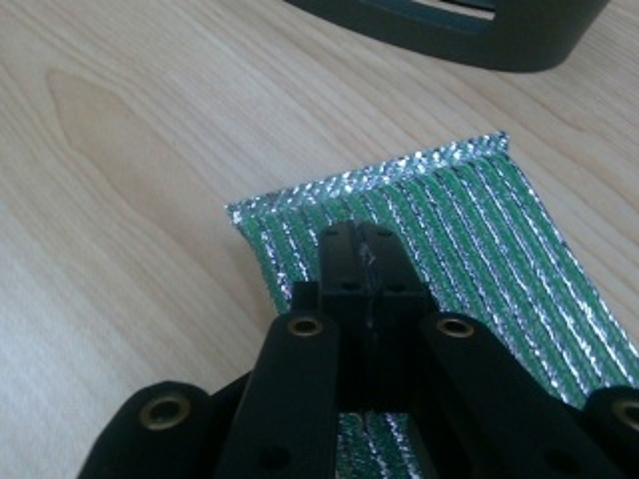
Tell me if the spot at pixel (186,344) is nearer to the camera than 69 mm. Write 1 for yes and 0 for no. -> 0
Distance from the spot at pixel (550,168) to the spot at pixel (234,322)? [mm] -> 124
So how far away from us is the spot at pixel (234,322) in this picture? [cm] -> 12.0
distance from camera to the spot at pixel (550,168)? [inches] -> 6.2
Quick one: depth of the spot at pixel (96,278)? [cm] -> 11.9
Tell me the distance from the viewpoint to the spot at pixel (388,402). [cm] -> 8.1
